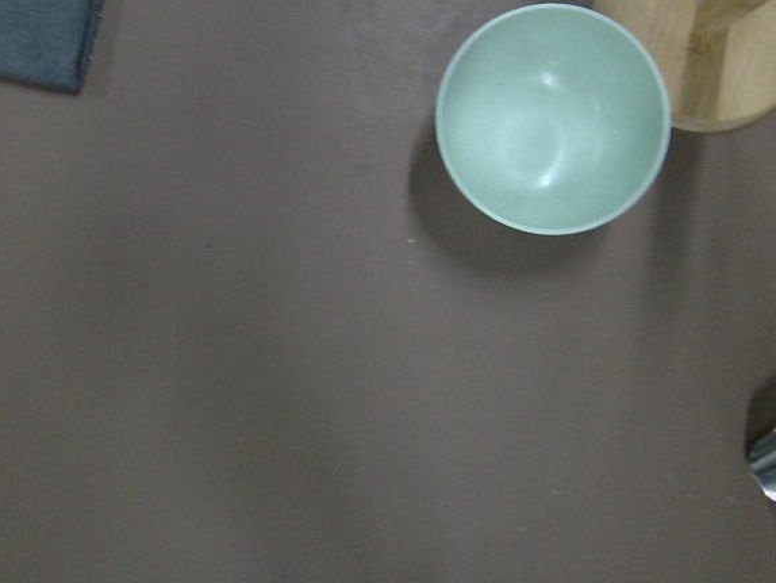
I'm about to grab the pale green bowl. How wide is it?
A: 5.3 inches B: 3.2 inches
A: 5.3 inches

how far away is the pale green bowl from the camera in this shot
A: 15.9 inches B: 32.1 inches
A: 15.9 inches

